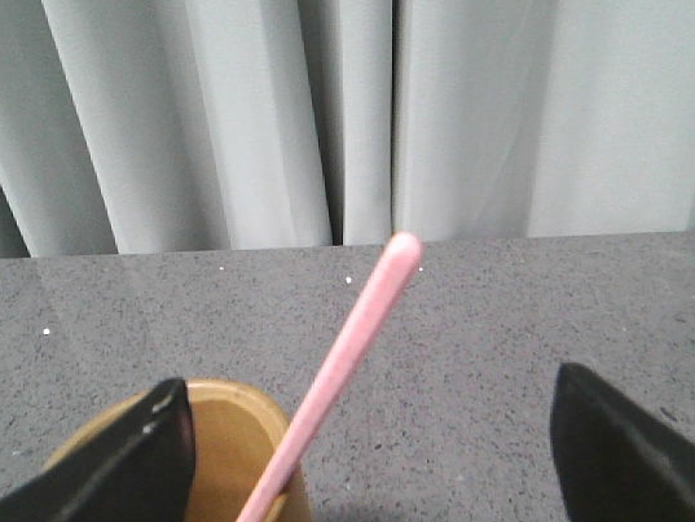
Depth-wise, along the approach, the pink chopstick at x=334, y=384 lies in front of the fingers by 0.039 meters.
Along its own axes, the gripper should go toward the holder at x=237, y=466 by 0.052 meters left and 0.090 meters down.
The TCP must translate sideways to align with the pink chopstick at x=334, y=384, by 0.012 meters left.
The gripper's remaining advance to be level with the holder at x=237, y=466 is 0.096 meters.
